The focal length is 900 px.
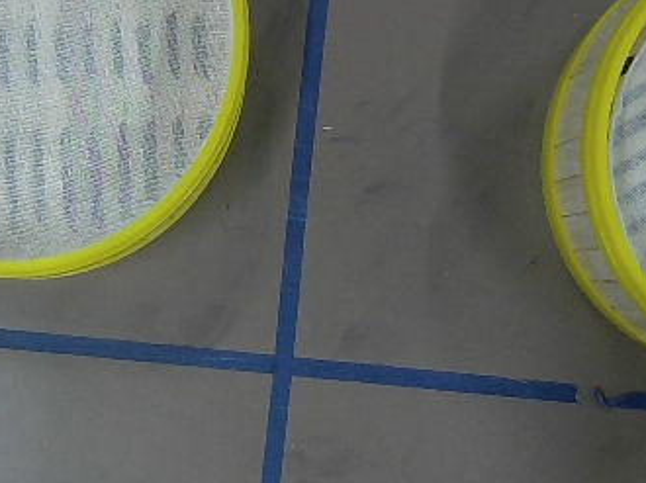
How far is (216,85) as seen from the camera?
0.44 meters

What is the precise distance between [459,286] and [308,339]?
8.4cm

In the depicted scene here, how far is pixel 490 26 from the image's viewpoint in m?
0.49

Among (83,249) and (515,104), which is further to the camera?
(515,104)

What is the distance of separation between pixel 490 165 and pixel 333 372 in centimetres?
13.6

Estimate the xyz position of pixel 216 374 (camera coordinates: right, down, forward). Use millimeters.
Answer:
(-55, 69, 466)

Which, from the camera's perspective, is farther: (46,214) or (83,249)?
(46,214)

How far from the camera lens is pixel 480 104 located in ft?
1.60

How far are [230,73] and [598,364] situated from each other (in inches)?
9.69

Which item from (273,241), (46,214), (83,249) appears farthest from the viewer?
(273,241)

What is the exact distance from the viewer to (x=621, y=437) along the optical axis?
488mm

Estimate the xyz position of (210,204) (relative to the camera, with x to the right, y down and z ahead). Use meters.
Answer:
(-0.058, -0.019, 0.468)

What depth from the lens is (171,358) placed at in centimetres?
46.3

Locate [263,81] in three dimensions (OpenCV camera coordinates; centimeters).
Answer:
(-3.1, -8.3, 47.3)

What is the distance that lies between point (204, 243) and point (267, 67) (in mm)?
97

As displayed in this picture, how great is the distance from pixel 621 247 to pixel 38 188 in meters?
0.28

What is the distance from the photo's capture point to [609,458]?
1.595 ft

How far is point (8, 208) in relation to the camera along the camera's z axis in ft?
1.42

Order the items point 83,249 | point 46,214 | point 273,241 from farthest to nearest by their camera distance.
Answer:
point 273,241 > point 46,214 > point 83,249

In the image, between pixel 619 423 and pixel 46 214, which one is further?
pixel 619 423

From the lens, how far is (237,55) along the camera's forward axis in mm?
416

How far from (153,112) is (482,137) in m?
0.17

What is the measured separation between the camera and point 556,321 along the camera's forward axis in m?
0.49
